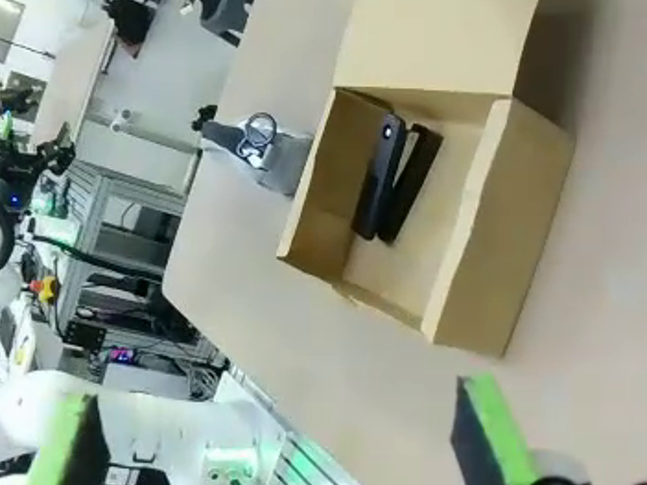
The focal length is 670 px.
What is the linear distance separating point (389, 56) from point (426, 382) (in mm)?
286

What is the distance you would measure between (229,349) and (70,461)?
0.757m

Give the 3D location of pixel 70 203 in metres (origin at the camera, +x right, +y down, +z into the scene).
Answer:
(-0.928, -0.139, 2.338)

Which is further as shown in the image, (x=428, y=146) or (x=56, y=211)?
(x=56, y=211)

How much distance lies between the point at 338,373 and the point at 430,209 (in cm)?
19.0

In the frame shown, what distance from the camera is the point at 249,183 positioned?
926 mm

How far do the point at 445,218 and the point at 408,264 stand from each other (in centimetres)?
5.8

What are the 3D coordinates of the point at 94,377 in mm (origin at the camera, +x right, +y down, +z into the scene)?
(-860, 521, 2404)

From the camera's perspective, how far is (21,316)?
2357 millimetres

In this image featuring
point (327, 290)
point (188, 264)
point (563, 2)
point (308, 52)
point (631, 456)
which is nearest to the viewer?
point (631, 456)

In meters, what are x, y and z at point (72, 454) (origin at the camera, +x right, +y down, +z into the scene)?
(-0.046, 0.040, 0.113)

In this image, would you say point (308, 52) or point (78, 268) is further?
point (78, 268)

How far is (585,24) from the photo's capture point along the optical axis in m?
0.503

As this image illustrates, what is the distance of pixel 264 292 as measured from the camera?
2.706 feet

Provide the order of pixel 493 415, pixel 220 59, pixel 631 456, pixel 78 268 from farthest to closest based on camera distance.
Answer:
pixel 220 59 → pixel 78 268 → pixel 631 456 → pixel 493 415

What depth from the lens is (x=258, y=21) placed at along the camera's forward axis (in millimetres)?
1042

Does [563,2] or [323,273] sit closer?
[563,2]

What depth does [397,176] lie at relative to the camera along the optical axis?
0.636m

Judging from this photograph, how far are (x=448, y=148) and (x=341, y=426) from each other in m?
0.286

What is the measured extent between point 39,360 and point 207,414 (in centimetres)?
146.2

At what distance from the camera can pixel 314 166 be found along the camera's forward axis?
641 mm

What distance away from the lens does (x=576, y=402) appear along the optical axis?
17.38 inches

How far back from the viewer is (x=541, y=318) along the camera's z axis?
0.487 metres
